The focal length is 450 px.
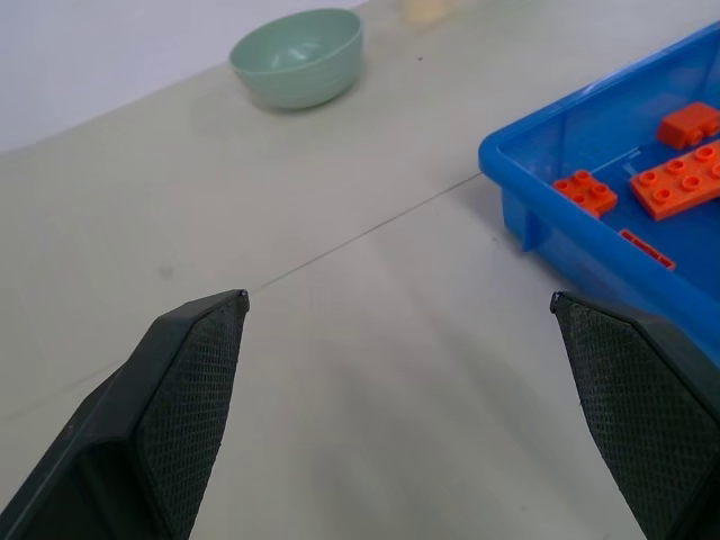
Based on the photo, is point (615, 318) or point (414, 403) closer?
point (615, 318)

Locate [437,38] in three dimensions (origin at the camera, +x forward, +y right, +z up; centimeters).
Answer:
(45.7, 8.3, 25.0)

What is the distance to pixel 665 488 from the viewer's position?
0.063 m

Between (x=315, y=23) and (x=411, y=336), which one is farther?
(x=315, y=23)

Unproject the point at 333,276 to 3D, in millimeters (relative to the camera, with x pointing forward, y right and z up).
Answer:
(273, -15, 0)

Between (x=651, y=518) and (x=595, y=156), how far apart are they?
25.1 centimetres

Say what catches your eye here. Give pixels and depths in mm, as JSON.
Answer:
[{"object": "blue bin", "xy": [586, 241], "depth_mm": 177}]

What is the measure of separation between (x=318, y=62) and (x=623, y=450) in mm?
372

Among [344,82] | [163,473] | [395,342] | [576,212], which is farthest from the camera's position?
[344,82]

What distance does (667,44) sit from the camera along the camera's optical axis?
0.348 m

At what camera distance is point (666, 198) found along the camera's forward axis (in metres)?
0.232

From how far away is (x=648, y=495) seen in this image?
0.067m

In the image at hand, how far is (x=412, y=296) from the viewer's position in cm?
24.9

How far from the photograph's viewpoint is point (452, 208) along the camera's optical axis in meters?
0.286

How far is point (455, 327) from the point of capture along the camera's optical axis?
230mm

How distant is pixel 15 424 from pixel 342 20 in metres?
0.418

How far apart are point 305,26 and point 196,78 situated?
169mm

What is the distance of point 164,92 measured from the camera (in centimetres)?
52.4
